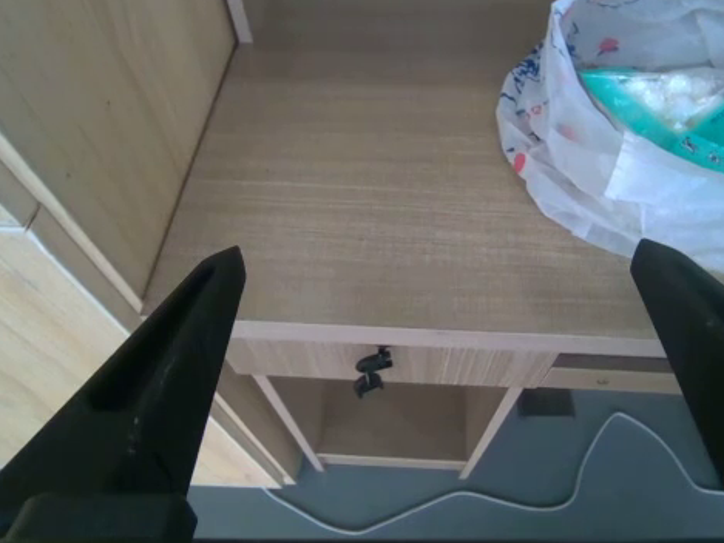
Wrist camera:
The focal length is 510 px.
### How far does the bag at (x=669, y=212) lie from the point of view of this shot?
29.7 cm

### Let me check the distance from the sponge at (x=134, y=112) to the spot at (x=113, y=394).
Sponge not visible

